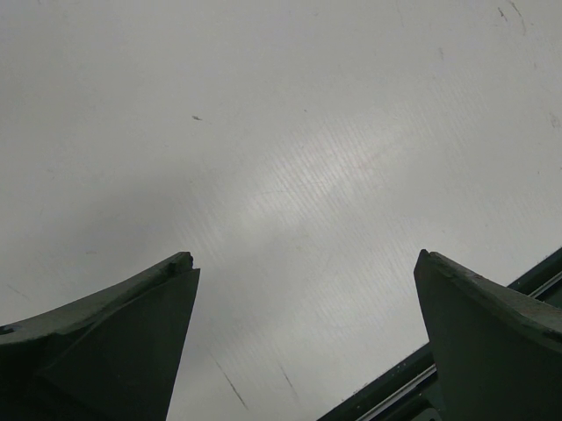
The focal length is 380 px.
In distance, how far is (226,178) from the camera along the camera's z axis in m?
0.312

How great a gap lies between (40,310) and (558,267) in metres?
0.459

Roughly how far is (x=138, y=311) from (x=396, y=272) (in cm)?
27.1

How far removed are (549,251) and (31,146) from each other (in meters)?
0.460

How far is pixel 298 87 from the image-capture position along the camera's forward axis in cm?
31.8

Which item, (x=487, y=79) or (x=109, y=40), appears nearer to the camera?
(x=109, y=40)

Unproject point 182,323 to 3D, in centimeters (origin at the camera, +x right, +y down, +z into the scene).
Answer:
(-3.4, 3.9, 13.5)

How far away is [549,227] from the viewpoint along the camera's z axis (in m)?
0.352

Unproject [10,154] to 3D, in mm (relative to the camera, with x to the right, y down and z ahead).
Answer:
(-195, -40, 293)

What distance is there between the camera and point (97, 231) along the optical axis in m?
0.300

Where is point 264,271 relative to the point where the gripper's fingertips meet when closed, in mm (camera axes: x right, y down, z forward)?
(-25, 31, 168)

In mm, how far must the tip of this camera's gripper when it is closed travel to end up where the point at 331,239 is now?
178

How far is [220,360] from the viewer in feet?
1.026

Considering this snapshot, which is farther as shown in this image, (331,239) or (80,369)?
(331,239)

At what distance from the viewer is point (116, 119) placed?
0.988 feet

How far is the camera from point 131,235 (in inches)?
11.93

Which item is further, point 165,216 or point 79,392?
point 165,216

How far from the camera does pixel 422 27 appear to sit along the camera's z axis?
1.091 ft

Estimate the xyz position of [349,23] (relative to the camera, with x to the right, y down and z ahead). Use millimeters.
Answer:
(59, -161, 324)

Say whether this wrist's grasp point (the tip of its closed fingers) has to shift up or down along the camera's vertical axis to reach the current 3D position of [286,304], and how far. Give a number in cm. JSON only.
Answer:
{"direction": "down", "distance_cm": 5.9}

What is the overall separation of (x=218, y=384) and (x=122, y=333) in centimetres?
24.7

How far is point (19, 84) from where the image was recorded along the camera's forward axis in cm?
29.3

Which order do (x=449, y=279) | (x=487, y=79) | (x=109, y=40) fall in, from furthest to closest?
(x=487, y=79) > (x=109, y=40) > (x=449, y=279)

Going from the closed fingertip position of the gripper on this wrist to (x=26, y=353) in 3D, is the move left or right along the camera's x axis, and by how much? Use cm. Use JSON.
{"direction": "left", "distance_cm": 5.2}

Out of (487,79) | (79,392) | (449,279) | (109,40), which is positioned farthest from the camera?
(487,79)

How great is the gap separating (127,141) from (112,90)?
1.57 inches

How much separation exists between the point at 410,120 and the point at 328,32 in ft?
0.341
